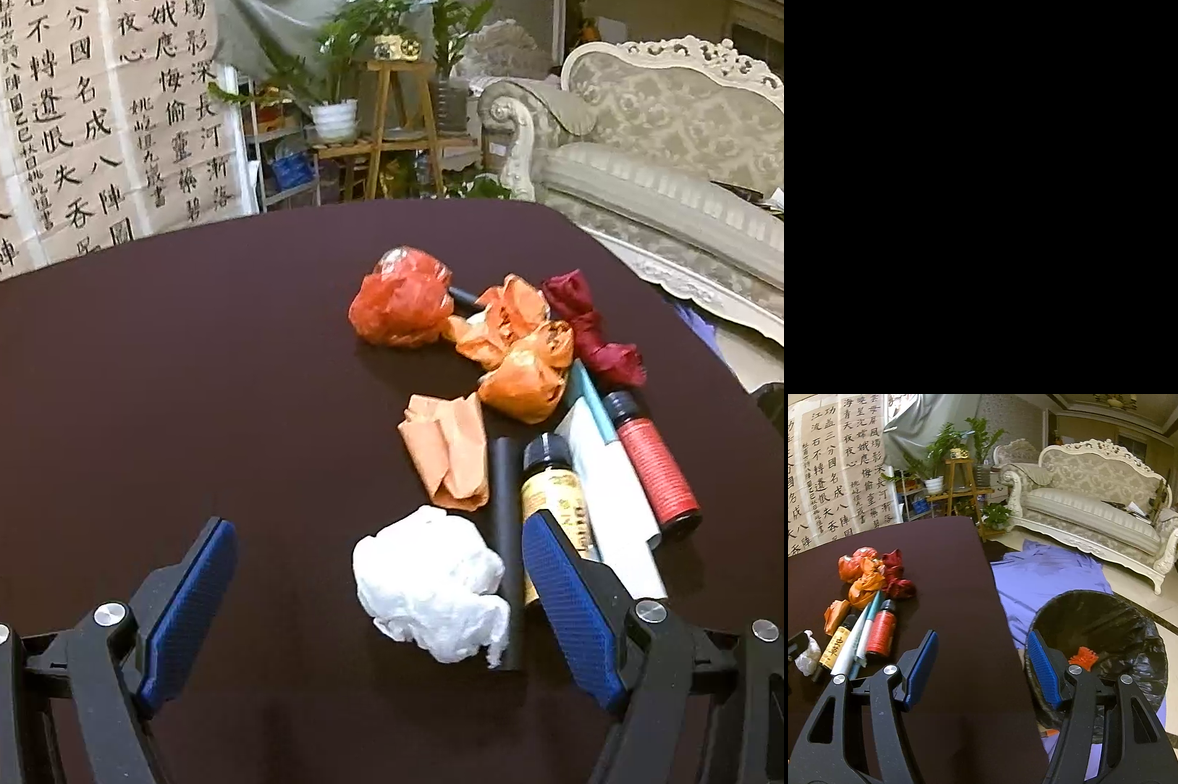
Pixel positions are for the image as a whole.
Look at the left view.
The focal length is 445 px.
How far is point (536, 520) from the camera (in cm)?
11.0
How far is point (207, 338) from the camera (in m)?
0.250
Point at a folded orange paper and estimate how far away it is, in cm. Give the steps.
Position in the image: (446, 450)
Opposite edges: (410, 454), (488, 451)
Size in pixels = sqrt((488 - 410)^2 + (454 - 451)^2) = 78 px
Physical size ≈ 3.0 cm
Distance = focal length * physical size / size in pixels = 445 * 3.0 / 78 = 17.1 cm
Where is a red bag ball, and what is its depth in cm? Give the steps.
Position in the image: (402, 298)
Opposite edges: (355, 297), (450, 297)
Size in pixels = 450 - 355 = 95 px
Physical size ≈ 4.8 cm
Distance = focal length * physical size / size in pixels = 445 * 4.8 / 95 = 22.5 cm
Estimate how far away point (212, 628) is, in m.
0.132
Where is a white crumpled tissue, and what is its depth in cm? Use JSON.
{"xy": [432, 588], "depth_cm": 11.2}
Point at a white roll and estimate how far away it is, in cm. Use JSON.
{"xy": [613, 494], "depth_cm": 14.5}
